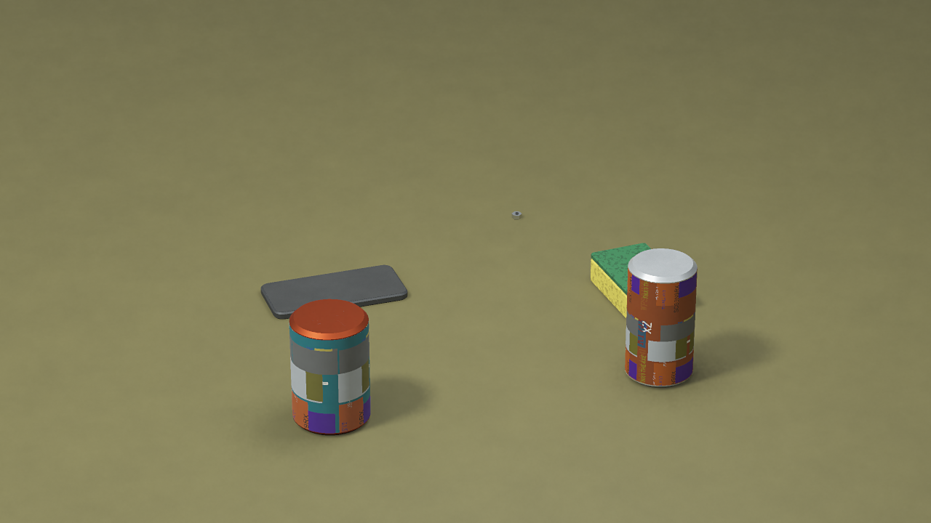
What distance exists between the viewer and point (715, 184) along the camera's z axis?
304.8 centimetres

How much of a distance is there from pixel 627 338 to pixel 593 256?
0.19 m

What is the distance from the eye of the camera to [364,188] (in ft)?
9.98

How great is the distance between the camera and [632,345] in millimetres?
2650

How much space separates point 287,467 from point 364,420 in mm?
98

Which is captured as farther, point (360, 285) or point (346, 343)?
point (360, 285)

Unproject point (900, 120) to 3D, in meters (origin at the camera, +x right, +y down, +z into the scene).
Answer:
(0.504, -0.164, 3.197)

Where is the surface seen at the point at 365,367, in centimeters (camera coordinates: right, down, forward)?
(-9.3, 9.9, 256.9)

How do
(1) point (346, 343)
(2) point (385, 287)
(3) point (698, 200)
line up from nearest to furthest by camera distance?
(1) point (346, 343), (2) point (385, 287), (3) point (698, 200)

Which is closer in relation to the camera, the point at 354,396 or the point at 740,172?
the point at 354,396

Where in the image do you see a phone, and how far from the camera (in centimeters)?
(335,286), 282.4 centimeters

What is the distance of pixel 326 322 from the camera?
2550mm

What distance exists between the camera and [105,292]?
9.288ft

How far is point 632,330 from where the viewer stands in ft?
8.67

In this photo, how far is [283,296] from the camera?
2805 millimetres

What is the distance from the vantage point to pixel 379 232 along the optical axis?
2948mm

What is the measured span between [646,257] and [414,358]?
0.836 feet

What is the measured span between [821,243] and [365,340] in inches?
23.80
